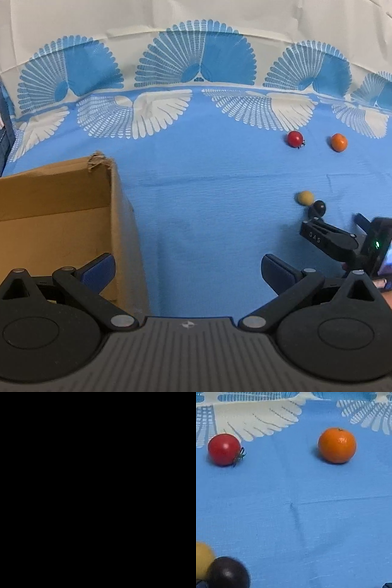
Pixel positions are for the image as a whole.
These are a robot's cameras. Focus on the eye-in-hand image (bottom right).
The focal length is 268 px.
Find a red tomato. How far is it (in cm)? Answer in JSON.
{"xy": [224, 450], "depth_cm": 23.6}
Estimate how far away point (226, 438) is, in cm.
23.8
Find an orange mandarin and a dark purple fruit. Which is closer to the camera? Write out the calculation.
Orange mandarin: at (337, 445), depth ≈ 25.1 cm
Dark purple fruit: at (228, 581), depth ≈ 13.7 cm
Comparison: 13.7 < 25.1
Closer: dark purple fruit
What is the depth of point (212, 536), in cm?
18.0
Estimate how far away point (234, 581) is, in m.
0.138
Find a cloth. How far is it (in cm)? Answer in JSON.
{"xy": [333, 524], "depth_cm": 19.5}
